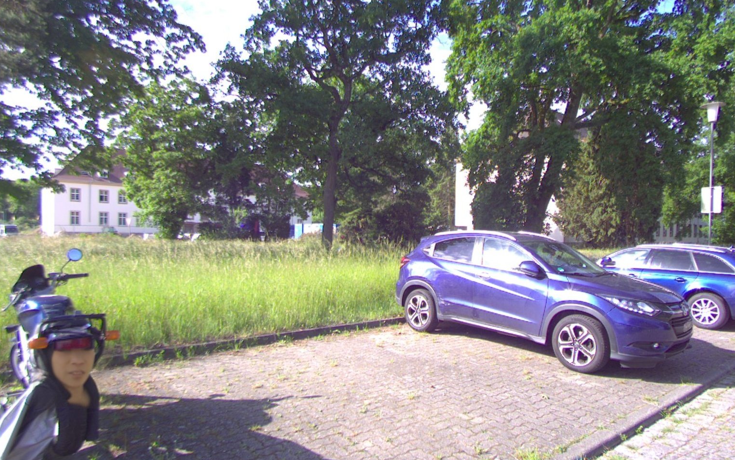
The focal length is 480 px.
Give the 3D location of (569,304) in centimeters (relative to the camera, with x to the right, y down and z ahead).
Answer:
(241, 86, 559)

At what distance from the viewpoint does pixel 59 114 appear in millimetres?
23704

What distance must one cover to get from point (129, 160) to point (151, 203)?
4.86m

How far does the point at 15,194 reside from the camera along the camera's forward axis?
21675mm

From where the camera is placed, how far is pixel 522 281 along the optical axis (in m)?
6.09

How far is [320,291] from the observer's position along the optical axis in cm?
820

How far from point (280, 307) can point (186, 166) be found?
42.7m

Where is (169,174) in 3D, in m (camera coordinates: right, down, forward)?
(-17.89, -4.80, 43.92)

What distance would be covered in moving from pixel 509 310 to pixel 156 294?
4.74 metres

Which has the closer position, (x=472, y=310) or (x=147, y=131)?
(x=472, y=310)

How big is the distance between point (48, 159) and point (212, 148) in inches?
1122

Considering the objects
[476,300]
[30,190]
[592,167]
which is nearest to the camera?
[476,300]

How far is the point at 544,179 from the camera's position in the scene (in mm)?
24423

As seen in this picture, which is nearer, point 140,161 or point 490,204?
point 490,204

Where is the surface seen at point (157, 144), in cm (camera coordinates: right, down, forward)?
(-2208, -867, 5118)

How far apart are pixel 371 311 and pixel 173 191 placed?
40.4 meters

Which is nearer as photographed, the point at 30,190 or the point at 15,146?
the point at 15,146

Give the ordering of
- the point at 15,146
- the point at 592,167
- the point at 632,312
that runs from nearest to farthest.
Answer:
the point at 632,312 → the point at 15,146 → the point at 592,167

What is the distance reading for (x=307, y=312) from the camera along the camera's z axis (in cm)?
749

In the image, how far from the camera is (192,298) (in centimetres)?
650

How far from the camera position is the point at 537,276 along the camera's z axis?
600cm

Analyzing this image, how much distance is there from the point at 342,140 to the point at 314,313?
12899 millimetres

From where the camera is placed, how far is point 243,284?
7458mm
